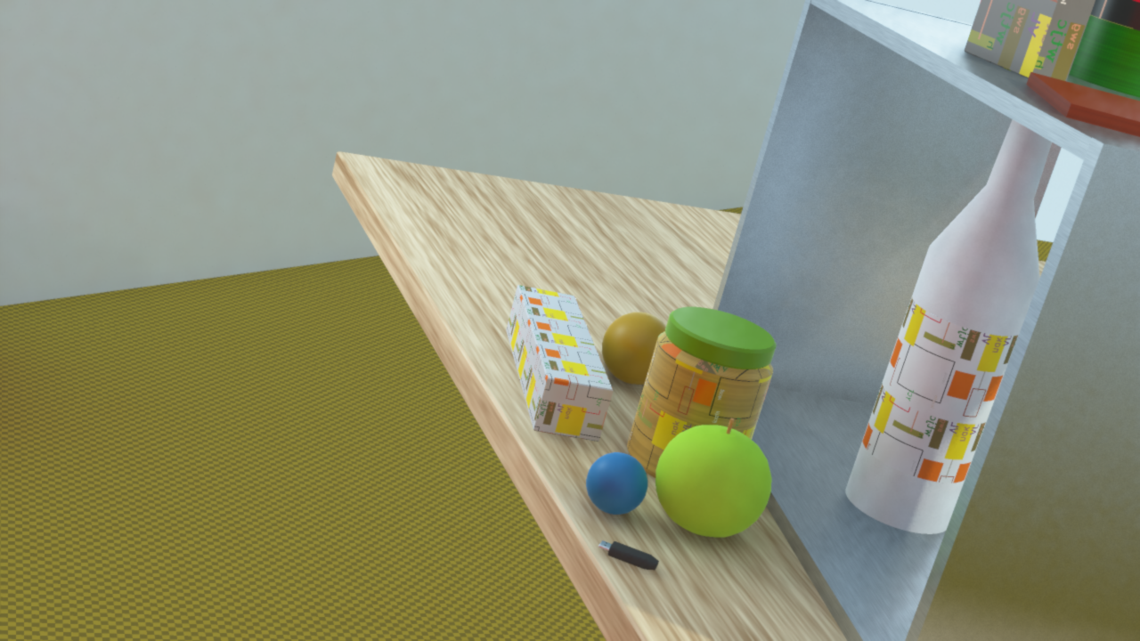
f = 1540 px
**Question:** Quick one: the plug at (630, 555) nearer the lens than the box at (557, 364)?
**Answer:** Yes

**Question:** Quick one: pixel (327, 172) nearer the lens than pixel (850, 523)?
**Answer:** No

**Question:** Quick one: pixel (660, 562) nearer the lens than pixel (519, 588)?
**Answer:** Yes

**Question:** Quick one: pixel (608, 139) nearer the lens than pixel (950, 502)?
**Answer:** No

**Question:** I want to know how far the ball at (616, 483) is from the camera. Answer in a sentence.
**Answer:** From the viewpoint of this photo, the ball at (616, 483) is 0.973 m away.

**Question:** For this image, is pixel (981, 424) less than 0.8 m away from the camera?
**Answer:** No

**Question:** distance the box at (557, 364) and pixel (660, 562)
Answer in a sentence.
**Answer:** A string stretched from the box at (557, 364) to pixel (660, 562) would measure 0.205 m.

